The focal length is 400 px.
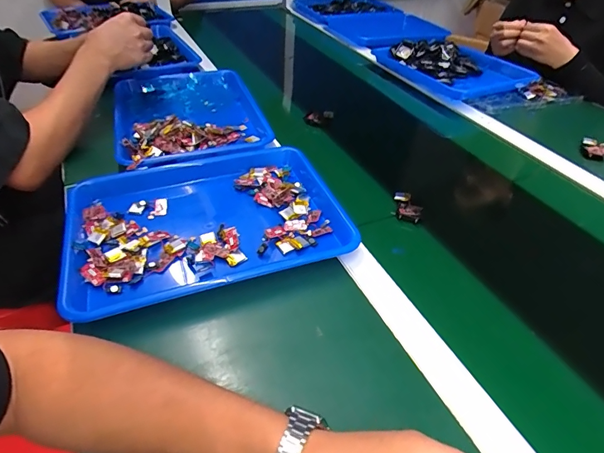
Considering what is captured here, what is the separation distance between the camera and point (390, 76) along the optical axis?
0.927 meters

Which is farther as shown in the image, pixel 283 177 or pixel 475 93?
pixel 475 93

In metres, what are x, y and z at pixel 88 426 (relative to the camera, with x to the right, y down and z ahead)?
(-0.154, 0.144, 0.289)

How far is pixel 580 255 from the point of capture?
1.072m

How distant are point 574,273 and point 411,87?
698 millimetres

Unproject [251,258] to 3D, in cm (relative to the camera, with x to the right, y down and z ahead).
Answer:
(-6.1, 3.8, 47.7)

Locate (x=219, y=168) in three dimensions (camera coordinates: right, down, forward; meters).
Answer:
(-0.123, -0.087, 0.599)

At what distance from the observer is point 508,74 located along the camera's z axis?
0.882 meters

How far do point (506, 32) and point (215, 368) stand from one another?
3.087ft

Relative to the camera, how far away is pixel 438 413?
0.341 meters

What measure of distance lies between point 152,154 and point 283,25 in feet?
3.219

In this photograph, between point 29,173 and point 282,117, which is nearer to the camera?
point 29,173

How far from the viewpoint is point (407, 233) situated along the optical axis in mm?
563

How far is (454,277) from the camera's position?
61.5cm

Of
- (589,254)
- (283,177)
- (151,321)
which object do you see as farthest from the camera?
(589,254)

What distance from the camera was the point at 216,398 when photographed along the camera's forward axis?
0.291m

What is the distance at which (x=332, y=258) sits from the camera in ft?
1.569

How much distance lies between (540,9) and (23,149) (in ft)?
3.802

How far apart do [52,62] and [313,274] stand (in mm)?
773

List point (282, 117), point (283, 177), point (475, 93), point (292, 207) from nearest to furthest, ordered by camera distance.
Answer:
1. point (292, 207)
2. point (283, 177)
3. point (475, 93)
4. point (282, 117)

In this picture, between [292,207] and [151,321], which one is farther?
[292,207]

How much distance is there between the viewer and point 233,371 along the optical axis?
0.374 metres

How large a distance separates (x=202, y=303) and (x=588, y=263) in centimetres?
107.3
